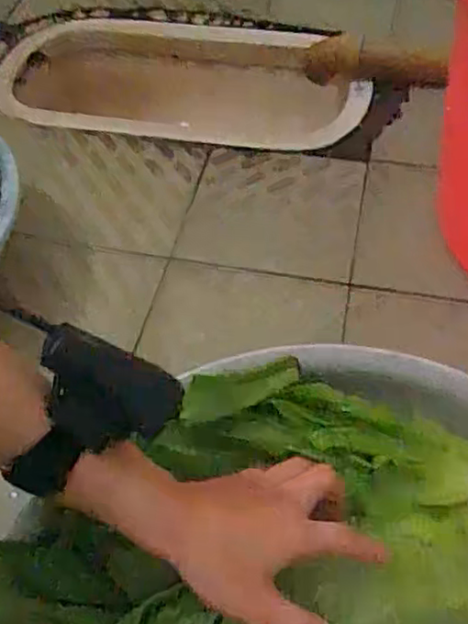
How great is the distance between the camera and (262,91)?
1045 millimetres

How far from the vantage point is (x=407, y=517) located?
17.49 inches

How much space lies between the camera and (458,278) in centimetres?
68.6

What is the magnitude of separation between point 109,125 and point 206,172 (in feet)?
0.556

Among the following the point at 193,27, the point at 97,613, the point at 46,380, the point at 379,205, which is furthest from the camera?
the point at 193,27

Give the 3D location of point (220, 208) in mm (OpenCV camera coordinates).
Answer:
(-16, -128, 791)

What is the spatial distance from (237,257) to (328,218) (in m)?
0.123

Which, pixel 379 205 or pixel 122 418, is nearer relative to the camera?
pixel 122 418

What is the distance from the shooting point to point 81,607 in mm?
408

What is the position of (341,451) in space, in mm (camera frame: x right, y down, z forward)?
(76, 97, 462)

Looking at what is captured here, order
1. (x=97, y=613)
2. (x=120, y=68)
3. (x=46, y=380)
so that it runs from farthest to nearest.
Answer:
(x=120, y=68), (x=97, y=613), (x=46, y=380)

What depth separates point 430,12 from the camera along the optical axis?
2.772 ft

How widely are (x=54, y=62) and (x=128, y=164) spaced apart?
405 millimetres

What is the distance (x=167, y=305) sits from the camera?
0.714 m

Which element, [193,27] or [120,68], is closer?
[193,27]

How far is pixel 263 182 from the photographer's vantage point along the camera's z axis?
2.634 feet

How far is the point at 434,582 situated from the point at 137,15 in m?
0.930

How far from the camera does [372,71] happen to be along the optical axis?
96.1 centimetres

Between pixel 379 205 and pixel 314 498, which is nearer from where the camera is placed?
pixel 314 498

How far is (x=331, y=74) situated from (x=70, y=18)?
1.455ft

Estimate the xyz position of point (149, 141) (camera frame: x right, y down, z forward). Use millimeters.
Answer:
(-113, -227, 845)

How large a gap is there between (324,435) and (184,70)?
31.17 inches

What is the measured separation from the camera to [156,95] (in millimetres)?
1116
